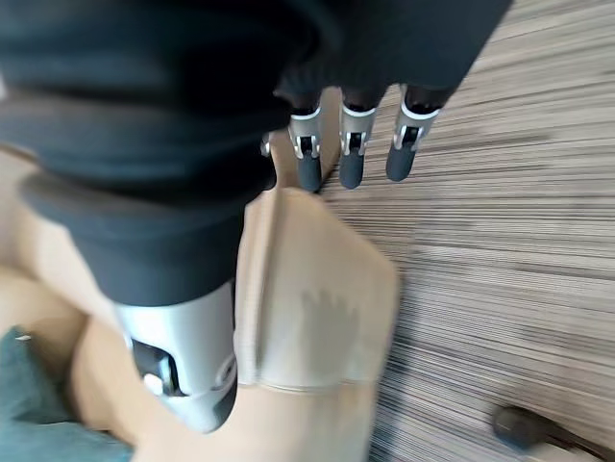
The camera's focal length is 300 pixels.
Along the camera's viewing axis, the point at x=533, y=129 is 0.591 m out.
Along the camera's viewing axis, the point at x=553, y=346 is 0.491 m out.
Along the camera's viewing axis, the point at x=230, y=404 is 0.085 m out.
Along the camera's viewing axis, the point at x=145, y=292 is 0.061 m out.
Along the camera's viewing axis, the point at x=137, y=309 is 0.063 m out.
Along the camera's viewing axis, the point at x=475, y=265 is 0.585 m out.
